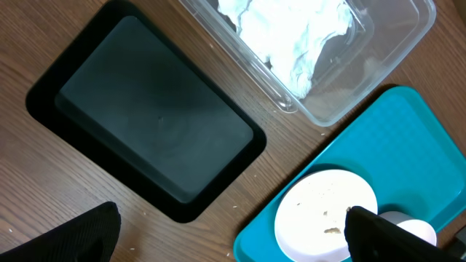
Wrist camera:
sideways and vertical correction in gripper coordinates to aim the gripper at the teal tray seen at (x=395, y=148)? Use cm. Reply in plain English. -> To center the teal tray seen at (x=395, y=148) on the tool axis, the gripper moves 29 cm right and 14 cm down.
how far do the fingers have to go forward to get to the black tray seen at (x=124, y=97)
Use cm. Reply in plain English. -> Projected onto the approach axis, the distance from the fingertips to the black tray seen at (x=124, y=97) comes to 25 cm.
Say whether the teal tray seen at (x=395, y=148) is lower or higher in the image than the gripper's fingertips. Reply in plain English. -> The teal tray seen at (x=395, y=148) is higher in the image.
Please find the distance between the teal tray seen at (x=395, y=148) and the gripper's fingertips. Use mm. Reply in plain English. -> The teal tray seen at (x=395, y=148) sits 429 mm from the gripper's fingertips.
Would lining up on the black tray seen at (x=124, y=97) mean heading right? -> No
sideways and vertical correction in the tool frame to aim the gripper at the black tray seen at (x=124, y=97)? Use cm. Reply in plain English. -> In the gripper frame, pointing the fingers straight at the black tray seen at (x=124, y=97) calls for a shift of 16 cm left and 3 cm down.
